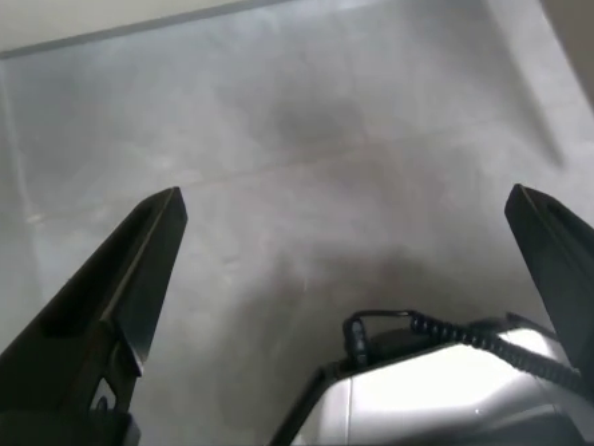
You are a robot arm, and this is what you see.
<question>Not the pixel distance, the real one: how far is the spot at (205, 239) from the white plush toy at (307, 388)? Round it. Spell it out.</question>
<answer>Not in the image.</answer>
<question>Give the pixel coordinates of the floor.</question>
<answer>(331, 97)</answer>
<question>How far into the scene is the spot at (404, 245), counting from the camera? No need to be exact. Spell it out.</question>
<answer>Six hundred seventy-eight millimetres.</answer>
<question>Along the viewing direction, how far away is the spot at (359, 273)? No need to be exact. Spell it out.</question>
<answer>Six hundred seventy-six millimetres.</answer>
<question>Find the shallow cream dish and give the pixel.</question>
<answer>Not in view.</answer>
